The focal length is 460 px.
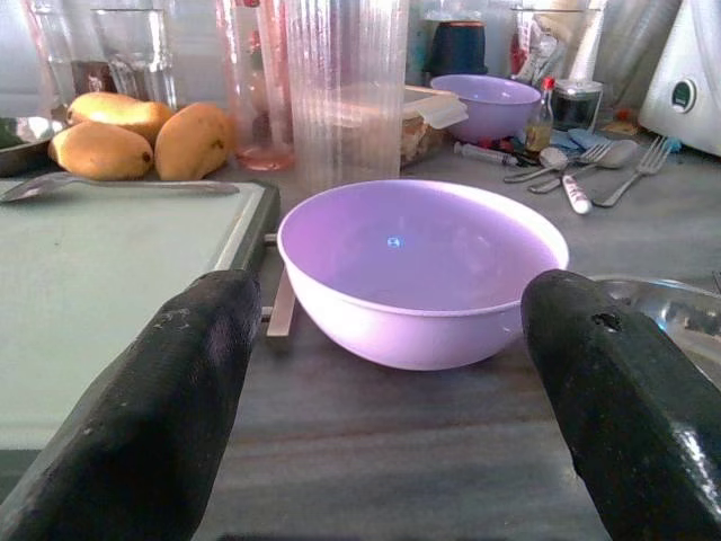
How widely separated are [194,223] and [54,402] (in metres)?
0.166

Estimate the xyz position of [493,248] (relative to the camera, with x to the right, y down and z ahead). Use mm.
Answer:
(72, -12, 253)

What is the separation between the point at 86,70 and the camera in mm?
582

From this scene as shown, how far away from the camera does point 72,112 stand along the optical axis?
1.559ft

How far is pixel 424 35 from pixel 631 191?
35.6 centimetres

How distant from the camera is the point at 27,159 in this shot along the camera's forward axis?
1.427ft

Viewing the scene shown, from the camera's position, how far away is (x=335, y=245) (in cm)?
25.4

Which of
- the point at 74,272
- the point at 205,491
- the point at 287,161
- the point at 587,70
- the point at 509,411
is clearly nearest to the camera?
the point at 205,491

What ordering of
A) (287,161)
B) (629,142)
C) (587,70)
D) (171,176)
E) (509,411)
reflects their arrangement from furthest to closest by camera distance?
(587,70)
(629,142)
(287,161)
(171,176)
(509,411)

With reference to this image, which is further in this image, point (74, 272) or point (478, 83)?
point (478, 83)

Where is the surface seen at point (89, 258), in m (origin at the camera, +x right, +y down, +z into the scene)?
(-0.168, -0.008, 0.278)

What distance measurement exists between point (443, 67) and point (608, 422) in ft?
2.121

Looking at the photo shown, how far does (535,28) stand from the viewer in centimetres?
60.8

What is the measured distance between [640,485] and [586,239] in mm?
327

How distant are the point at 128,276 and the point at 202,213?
89 millimetres

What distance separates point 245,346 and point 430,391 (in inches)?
5.53

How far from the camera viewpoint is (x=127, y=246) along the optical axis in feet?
0.961

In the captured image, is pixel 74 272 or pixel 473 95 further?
pixel 473 95

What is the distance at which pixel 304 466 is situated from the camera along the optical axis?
0.592ft

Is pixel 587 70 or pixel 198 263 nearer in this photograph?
pixel 198 263

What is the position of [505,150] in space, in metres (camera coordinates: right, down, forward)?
(0.159, -0.136, 0.514)

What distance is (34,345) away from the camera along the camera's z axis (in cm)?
20.9

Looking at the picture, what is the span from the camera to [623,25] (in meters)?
0.623
